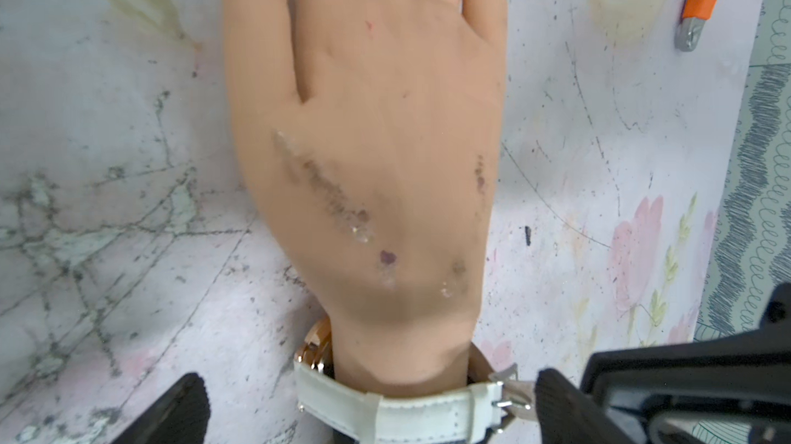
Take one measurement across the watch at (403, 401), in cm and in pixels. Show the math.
True size ≈ 7.4 cm
Endpoints: (296, 381), (511, 421)
Size in the image = √((511 − 296)² + (421 − 381)²) = 219 px
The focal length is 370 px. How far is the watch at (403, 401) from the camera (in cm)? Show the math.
Depth = focal length × true size / size in the image = 370 × 7.4 / 219 = 12.5 cm
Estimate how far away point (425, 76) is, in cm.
11.1
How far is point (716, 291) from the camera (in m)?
0.543
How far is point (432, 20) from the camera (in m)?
0.114
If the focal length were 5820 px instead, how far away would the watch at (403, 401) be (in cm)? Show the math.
Depth = focal length × true size / size in the image = 5820 × 7.4 / 219 = 196.7 cm
